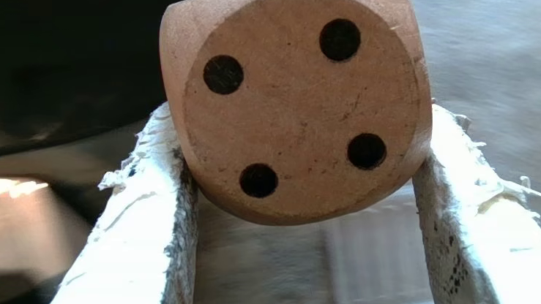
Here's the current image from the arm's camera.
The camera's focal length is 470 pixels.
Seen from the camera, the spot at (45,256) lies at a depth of 0.708 meters.
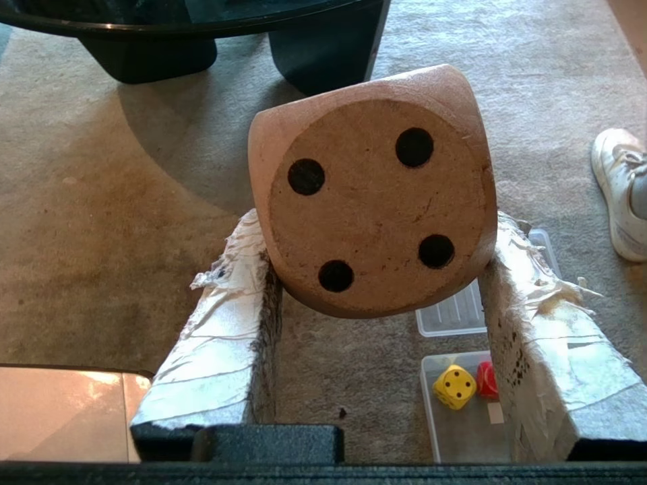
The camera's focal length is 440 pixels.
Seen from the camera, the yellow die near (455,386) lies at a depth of 0.663 meters.
